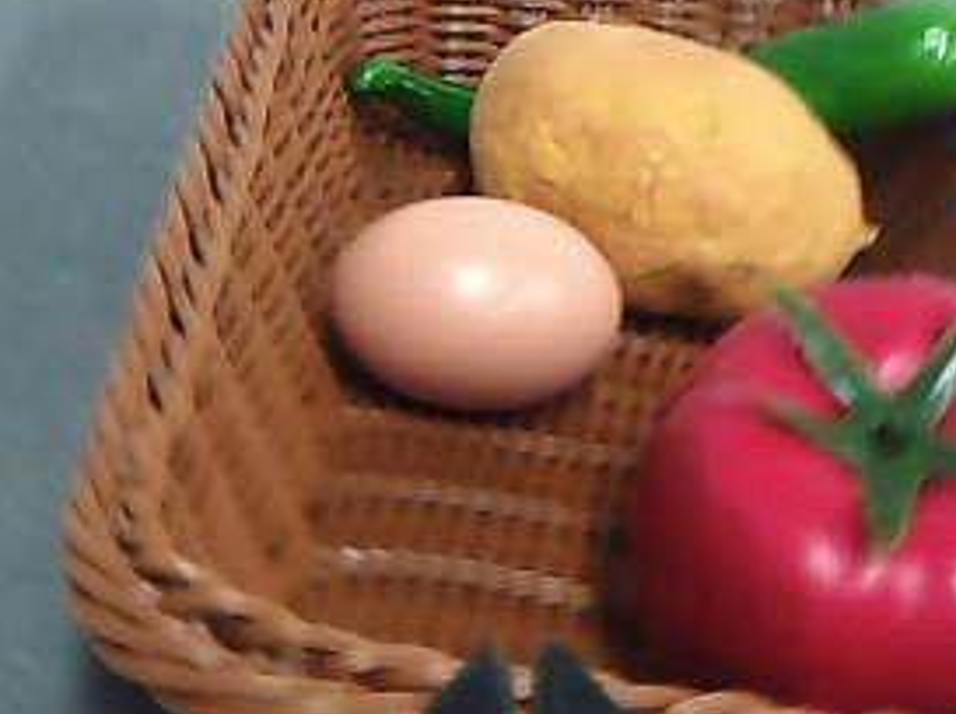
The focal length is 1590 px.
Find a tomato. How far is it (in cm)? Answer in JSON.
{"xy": [873, 523], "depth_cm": 23.2}
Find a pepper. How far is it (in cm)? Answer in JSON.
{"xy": [891, 64], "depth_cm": 39.6}
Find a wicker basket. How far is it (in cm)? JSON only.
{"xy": [292, 547], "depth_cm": 28.1}
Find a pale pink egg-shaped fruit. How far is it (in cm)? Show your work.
Location: (478, 302)
Edges: (334, 302), (621, 302)
Size in the image = 621 - 334 = 287 px
Physical size: about 5.9 cm
Depth = focal length * physical size / size in the image = 1590 * 5.9 / 287 = 32.7 cm
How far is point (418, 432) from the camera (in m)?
0.321
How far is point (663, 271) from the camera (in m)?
0.349
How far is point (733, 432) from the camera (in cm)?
24.5
